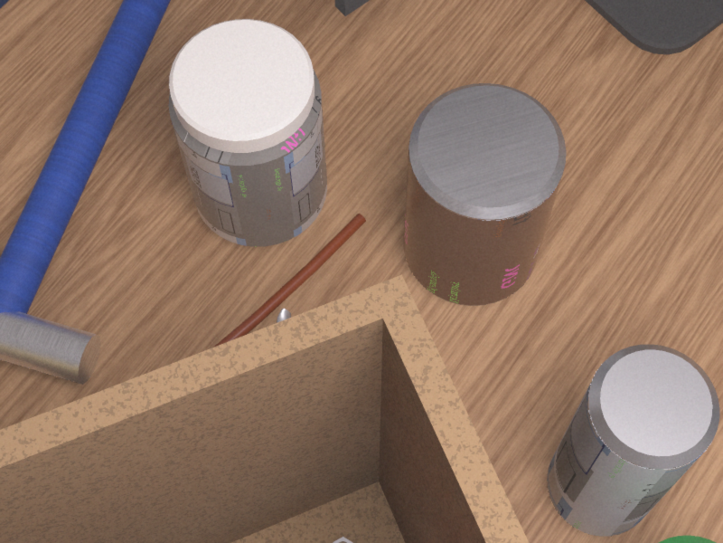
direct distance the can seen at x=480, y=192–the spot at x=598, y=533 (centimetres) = 17.9
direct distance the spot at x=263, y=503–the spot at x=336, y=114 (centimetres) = 24.8
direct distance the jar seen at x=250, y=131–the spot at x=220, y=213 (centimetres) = 8.0
